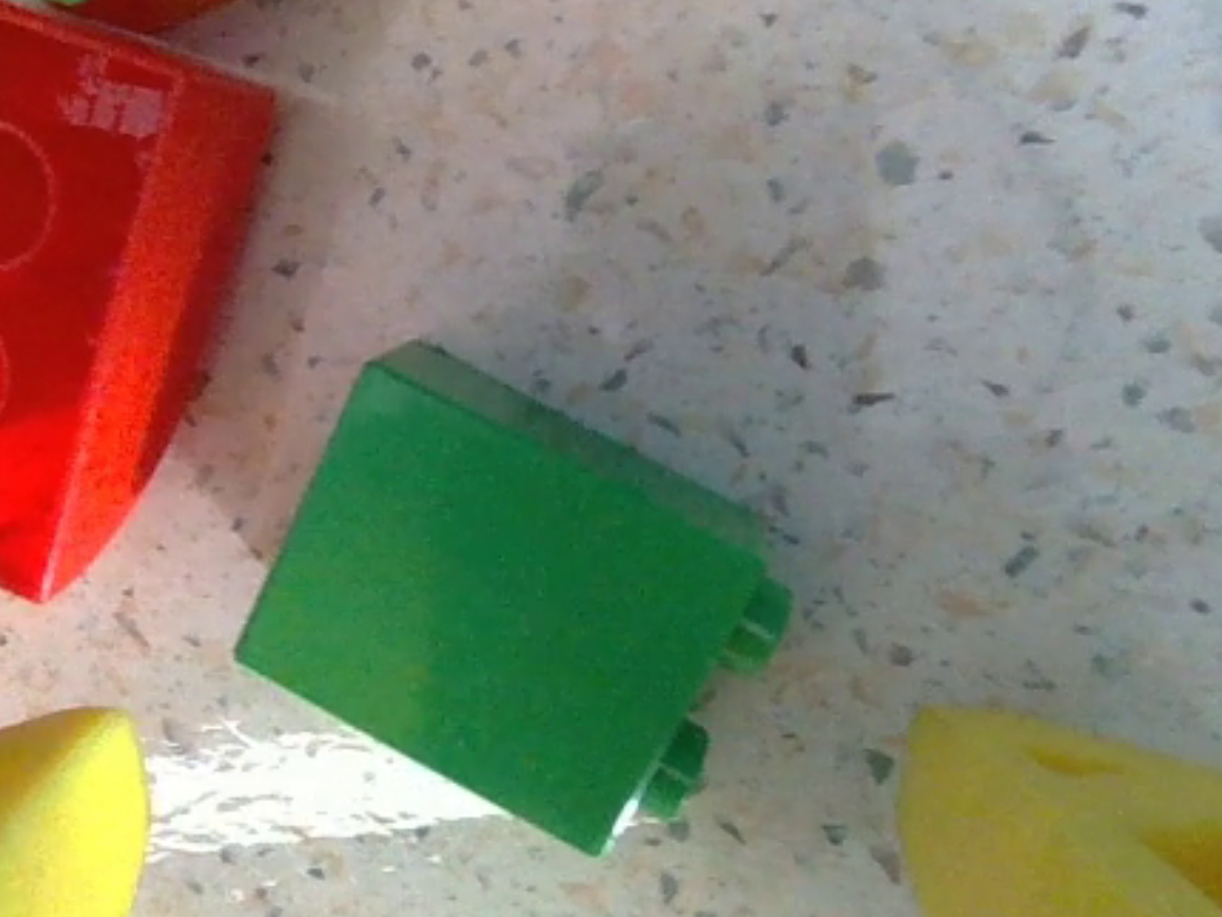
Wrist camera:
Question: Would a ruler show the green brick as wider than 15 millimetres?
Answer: Yes.

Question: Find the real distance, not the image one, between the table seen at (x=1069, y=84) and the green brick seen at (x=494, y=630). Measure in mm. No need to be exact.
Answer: 70 millimetres.

